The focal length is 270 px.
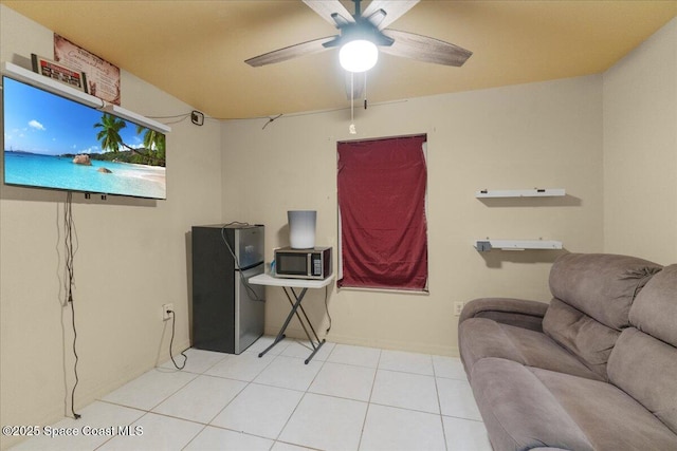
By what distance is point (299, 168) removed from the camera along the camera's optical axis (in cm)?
298

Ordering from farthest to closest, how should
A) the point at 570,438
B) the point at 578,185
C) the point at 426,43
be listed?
1. the point at 578,185
2. the point at 426,43
3. the point at 570,438

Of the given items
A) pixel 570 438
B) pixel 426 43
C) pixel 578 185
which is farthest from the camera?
pixel 578 185

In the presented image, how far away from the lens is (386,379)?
2.21 m

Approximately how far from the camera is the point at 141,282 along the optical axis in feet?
7.54

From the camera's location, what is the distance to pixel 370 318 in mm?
2797

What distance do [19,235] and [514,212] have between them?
3.49 meters

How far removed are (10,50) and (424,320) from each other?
3.47 m

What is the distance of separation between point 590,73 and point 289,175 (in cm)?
281

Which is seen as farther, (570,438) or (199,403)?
(199,403)

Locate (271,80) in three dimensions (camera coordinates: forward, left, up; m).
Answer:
(2.28, 0.56, 1.21)

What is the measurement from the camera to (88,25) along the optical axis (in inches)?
64.7

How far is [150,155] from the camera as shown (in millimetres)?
2219

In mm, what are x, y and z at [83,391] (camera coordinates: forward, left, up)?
(1854, 1734, -1127)

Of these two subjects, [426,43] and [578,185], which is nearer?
[426,43]

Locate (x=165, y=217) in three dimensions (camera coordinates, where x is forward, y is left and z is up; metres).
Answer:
(2.52, 1.59, 0.08)

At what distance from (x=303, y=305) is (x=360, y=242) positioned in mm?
937

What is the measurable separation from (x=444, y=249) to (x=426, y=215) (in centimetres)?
36

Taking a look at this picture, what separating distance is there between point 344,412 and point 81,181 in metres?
2.26

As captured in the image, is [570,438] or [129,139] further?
[129,139]

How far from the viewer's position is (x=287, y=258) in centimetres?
260

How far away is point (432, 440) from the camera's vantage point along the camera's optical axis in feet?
5.16

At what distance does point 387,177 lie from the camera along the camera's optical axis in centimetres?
275
